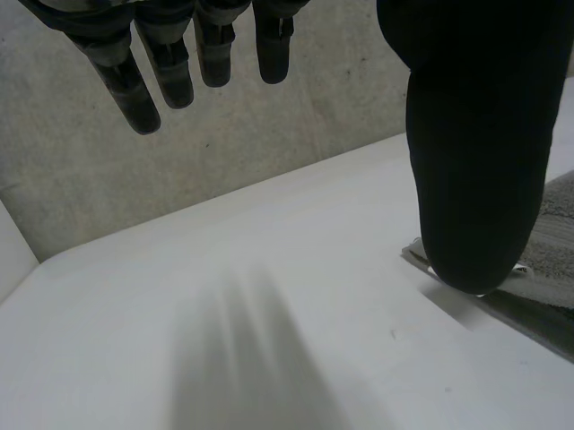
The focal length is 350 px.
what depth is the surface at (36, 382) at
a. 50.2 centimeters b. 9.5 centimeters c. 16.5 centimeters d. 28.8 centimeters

d

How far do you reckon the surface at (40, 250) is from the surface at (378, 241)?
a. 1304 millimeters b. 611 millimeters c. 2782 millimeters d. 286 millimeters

b

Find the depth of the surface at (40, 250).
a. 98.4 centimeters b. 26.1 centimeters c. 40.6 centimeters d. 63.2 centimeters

d

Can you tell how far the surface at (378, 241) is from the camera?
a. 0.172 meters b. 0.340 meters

b

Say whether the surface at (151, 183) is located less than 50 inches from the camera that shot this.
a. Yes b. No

a

